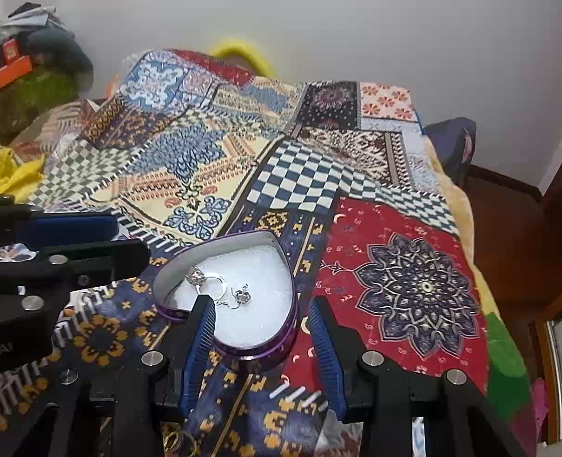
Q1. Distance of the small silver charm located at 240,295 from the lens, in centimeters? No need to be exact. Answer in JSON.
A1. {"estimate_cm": 19}

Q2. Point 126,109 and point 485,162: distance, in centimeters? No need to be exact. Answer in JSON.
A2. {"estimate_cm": 180}

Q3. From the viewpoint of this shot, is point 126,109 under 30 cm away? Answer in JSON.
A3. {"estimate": false}

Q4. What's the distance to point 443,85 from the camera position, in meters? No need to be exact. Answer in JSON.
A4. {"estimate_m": 1.14}

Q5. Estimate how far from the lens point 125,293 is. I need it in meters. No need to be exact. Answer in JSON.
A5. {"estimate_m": 0.20}

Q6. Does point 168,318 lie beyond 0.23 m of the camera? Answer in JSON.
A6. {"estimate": false}

